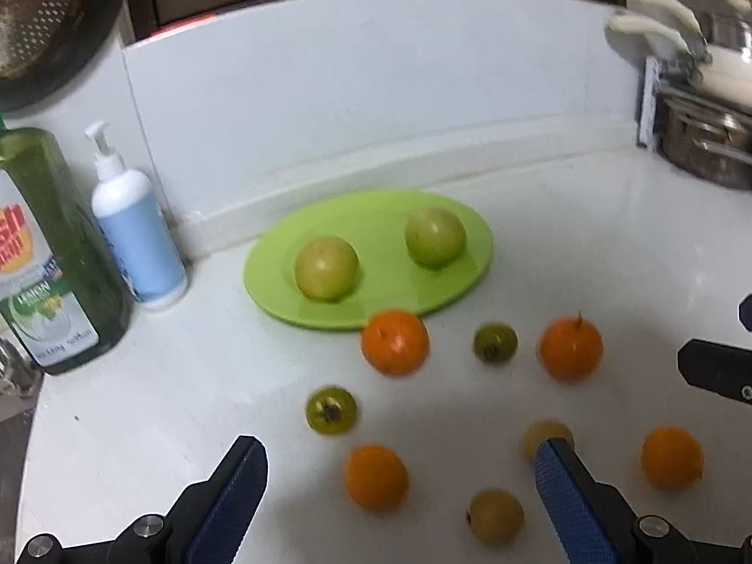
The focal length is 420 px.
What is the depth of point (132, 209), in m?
0.288
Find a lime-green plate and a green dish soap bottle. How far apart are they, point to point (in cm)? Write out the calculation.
Lime-green plate: at (369, 220), depth ≈ 41.9 cm
Green dish soap bottle: at (43, 264), depth ≈ 24.1 cm
Difference across the image ≈ 26.0 cm
Depth difference = 41.9 - 24.1 = 17.8 cm
Straight-line distance = √(difference across the image² + depth difference²) = √(26.0² + 17.8²) = 31.5 cm
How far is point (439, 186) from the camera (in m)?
0.492
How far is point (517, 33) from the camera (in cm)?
41.9
